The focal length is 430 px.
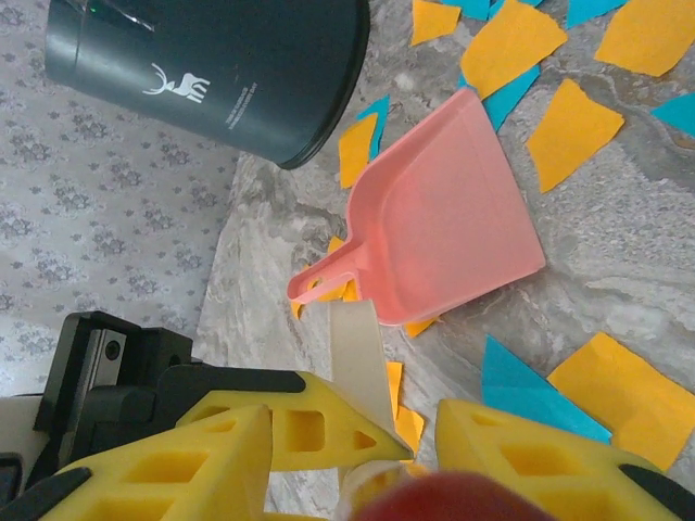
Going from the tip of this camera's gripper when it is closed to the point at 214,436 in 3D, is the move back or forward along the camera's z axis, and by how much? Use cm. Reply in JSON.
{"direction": "back", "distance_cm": 1.8}

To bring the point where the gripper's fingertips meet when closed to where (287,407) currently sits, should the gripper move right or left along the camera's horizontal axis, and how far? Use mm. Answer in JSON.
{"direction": "left", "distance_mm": 18}

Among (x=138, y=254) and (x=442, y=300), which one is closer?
(x=442, y=300)

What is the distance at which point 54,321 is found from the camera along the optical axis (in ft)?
2.153

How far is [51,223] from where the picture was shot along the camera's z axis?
63.9 cm

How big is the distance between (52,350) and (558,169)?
747mm

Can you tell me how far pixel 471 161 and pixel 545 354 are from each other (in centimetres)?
13.6

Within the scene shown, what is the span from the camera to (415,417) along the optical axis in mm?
285

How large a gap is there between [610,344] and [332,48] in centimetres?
37.3

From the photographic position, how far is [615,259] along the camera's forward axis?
20.1 centimetres

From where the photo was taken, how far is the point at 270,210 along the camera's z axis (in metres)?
0.568

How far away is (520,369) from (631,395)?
54 mm

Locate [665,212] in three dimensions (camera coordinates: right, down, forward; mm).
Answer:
(142, -22, 188)

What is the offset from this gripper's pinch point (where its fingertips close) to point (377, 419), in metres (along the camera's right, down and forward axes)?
(0.007, 0.009, 0.024)

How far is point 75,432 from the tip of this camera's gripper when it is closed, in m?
0.082

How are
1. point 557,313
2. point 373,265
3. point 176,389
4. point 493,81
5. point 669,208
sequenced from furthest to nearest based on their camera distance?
point 373,265, point 493,81, point 557,313, point 669,208, point 176,389

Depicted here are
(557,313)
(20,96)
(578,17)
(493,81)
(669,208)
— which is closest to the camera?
(669,208)

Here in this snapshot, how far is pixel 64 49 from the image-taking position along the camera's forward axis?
352mm

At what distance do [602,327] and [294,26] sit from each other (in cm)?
37.5

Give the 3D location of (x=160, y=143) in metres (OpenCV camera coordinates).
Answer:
(-0.315, -0.196, 0.704)

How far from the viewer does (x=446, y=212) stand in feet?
0.981

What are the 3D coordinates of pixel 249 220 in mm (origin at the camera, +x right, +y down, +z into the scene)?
(-148, -60, 630)

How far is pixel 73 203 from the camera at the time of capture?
2.132 feet

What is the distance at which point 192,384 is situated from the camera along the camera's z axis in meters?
0.114

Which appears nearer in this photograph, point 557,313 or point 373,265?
point 557,313

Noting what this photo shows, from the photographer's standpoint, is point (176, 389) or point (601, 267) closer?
point (176, 389)

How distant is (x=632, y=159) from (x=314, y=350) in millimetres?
300
